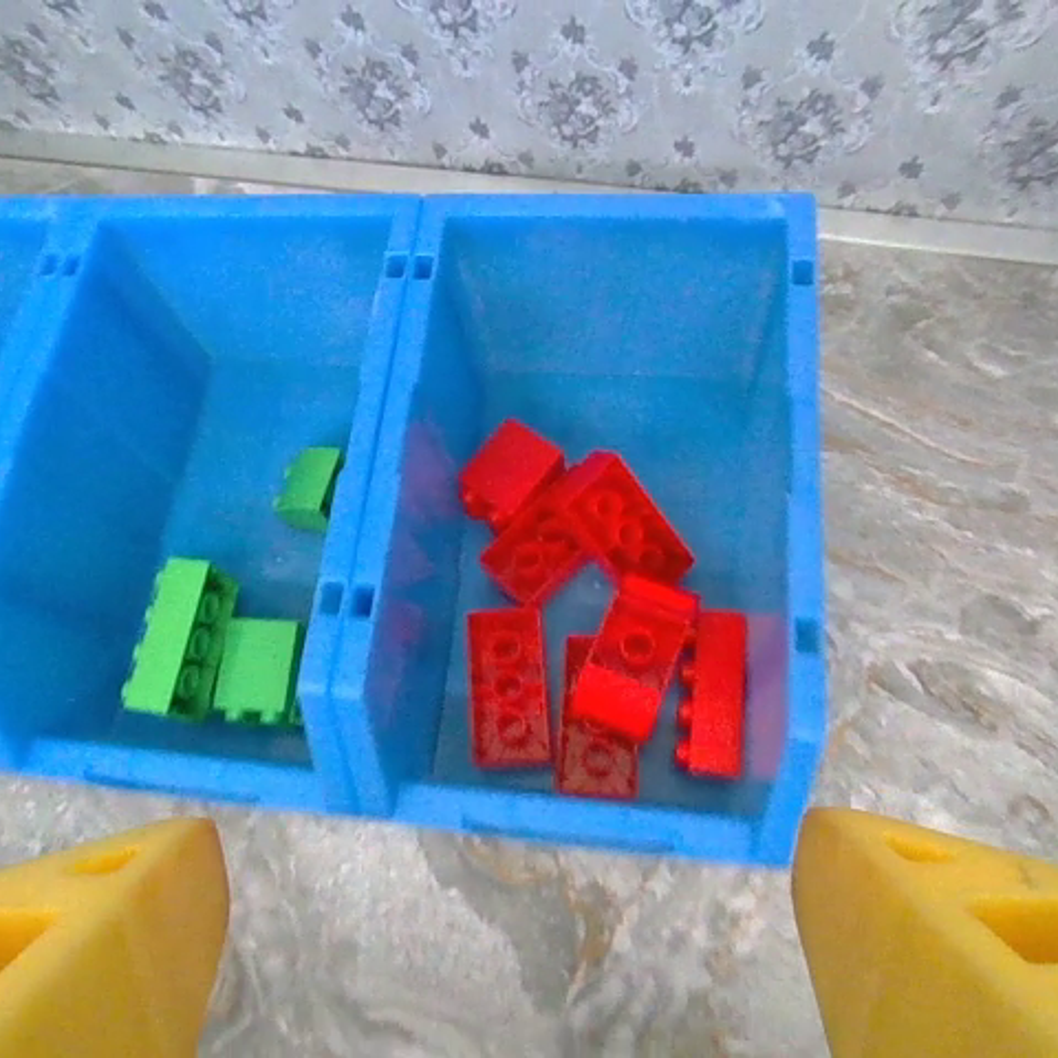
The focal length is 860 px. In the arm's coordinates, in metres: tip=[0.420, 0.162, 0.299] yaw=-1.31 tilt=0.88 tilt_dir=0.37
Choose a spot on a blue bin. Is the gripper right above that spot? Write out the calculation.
Blue bin: at (137, 358)
Going straight down, the gripper lands at: (601, 907)
Gap right in the picture ≈ -0.200 m
Gap up in the picture ≈ 0.237 m
Picture right, in the arm's axes = (cos(yaw), sin(yaw)) = (cos(-1.31), sin(-1.31)) = (0.258, -0.966)
Picture up, in the arm's axes = (-sin(yaw), cos(yaw)) = (0.966, 0.258)
Move = gap right * picture right + gap up * picture up = -0.200 * (0.258, -0.966) + 0.237 * (0.966, 0.258) = (0.177, 0.254) m
New position = tip + move = (0.420, 0.162) + (0.177, 0.254) = (0.597, 0.416) m
Distance to move = sqrt(0.177^2 + 0.254^2) = 0.310 m
Lined up (within 0.02 m)? 0.310 >= 0.02, so no
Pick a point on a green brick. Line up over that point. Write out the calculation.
Green brick: at (177, 655)
Going straight down, the gripper lands at: (601, 907)
Gap right in the picture ≈ -0.162 m
Gap up in the picture ≈ 0.094 m
Picture right, in the arm's axes = (cos(yaw), sin(yaw)) = (cos(-1.31), sin(-1.31)) = (0.258, -0.966)
Picture up, in the arm's axes = (-sin(yaw), cos(yaw)) = (0.966, 0.258)
Move = gap right * picture right + gap up * picture up = -0.162 * (0.258, -0.966) + 0.094 * (0.966, 0.258) = (0.049, 0.181) m
New position = tip + move = (0.420, 0.162) + (0.049, 0.181) = (0.469, 0.343) m
Distance to move = sqrt(0.049^2 + 0.181^2) = 0.188 m
Lined up to begin with (within 0.02 m)? 0.188 >= 0.02, so no
